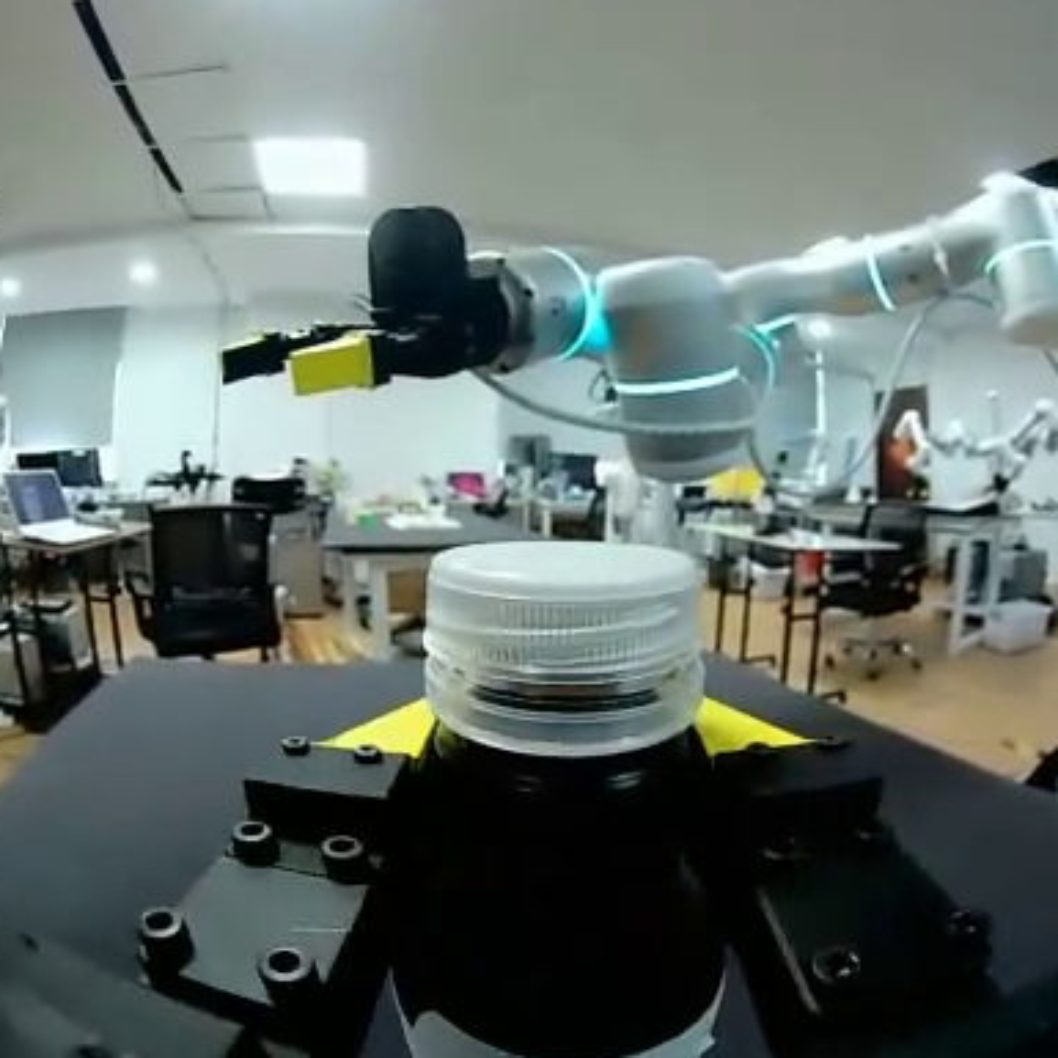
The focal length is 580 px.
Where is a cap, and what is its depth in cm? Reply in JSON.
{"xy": [561, 644], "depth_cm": 8.9}
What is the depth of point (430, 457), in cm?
392.0
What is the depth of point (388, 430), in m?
3.835
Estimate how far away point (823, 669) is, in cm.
286.7
